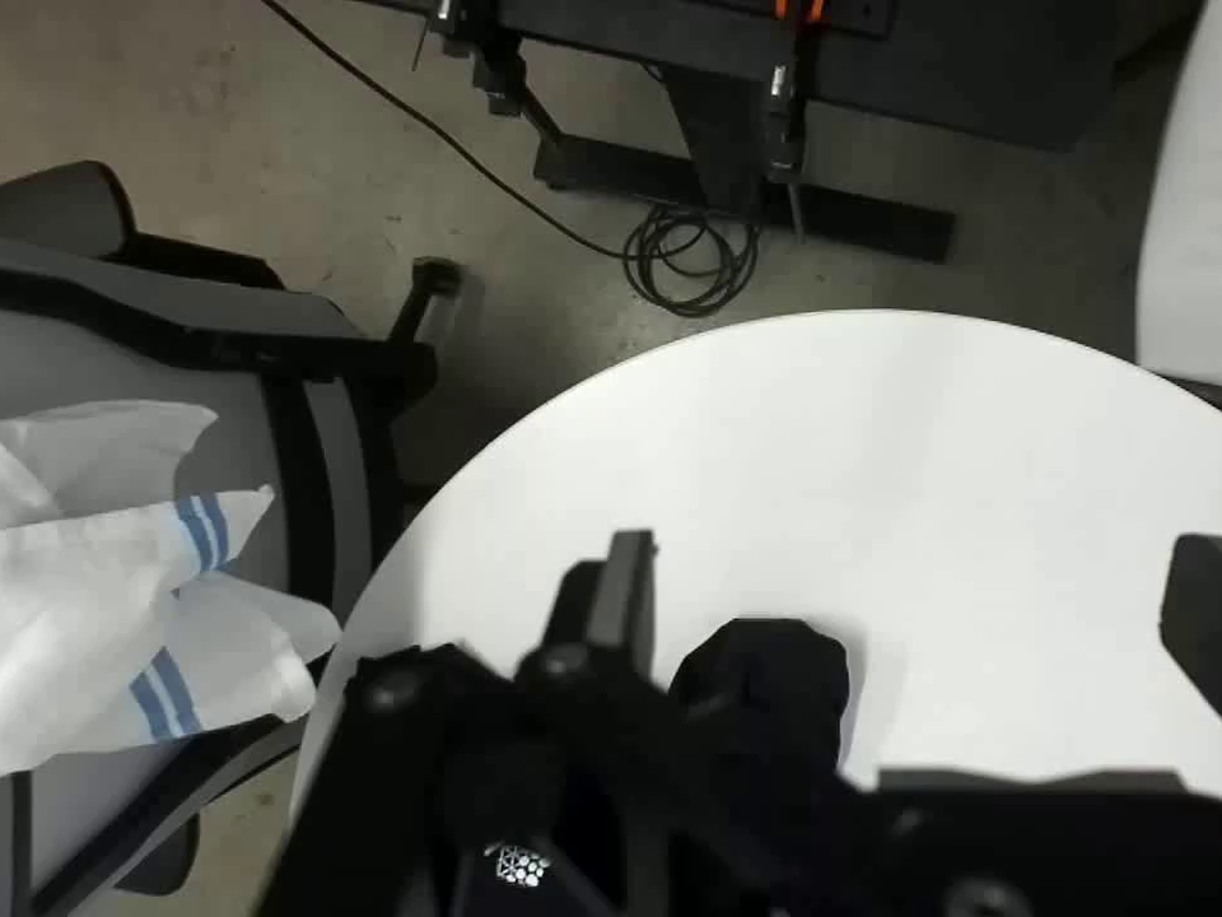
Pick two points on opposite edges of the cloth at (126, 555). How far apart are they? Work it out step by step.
Real size ≈ 19.9 cm
Endpoints: (126, 401), (126, 746)
Apparent size = 746 - 401 = 345 px
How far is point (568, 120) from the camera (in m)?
1.412
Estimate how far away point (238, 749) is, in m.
0.787
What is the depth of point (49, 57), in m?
1.478
